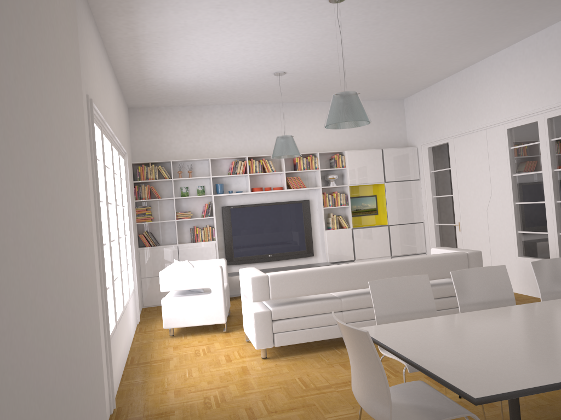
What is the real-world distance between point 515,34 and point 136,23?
15.5 feet

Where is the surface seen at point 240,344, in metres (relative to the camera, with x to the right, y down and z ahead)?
(-0.46, 1.64, 5.51)

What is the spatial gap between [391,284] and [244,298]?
7.52ft

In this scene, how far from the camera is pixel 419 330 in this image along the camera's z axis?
9.35 ft

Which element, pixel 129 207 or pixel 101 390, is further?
pixel 129 207

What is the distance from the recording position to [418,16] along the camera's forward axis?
5388 millimetres

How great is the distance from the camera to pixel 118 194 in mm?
6149

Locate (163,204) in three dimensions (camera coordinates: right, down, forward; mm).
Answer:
(-2081, 88, 8643)

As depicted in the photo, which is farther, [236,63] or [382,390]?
[236,63]

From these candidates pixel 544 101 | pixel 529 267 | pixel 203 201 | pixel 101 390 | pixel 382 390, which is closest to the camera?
pixel 382 390

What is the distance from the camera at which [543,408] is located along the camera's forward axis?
3309mm

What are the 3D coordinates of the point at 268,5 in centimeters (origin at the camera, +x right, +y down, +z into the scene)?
(-12, -191, 478)

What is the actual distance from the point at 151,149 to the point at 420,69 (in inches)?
188

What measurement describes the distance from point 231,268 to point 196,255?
0.76 metres

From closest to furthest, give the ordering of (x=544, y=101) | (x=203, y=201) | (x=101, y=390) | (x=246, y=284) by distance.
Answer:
(x=101, y=390)
(x=246, y=284)
(x=544, y=101)
(x=203, y=201)

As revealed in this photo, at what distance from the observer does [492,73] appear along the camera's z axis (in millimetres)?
7188

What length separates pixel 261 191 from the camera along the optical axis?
345 inches

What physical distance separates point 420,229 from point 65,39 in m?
8.24

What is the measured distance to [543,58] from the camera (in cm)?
622

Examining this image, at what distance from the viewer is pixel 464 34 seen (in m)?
6.11

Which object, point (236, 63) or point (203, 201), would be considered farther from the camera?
point (203, 201)

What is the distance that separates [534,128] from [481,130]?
3.48 feet

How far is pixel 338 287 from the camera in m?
5.00
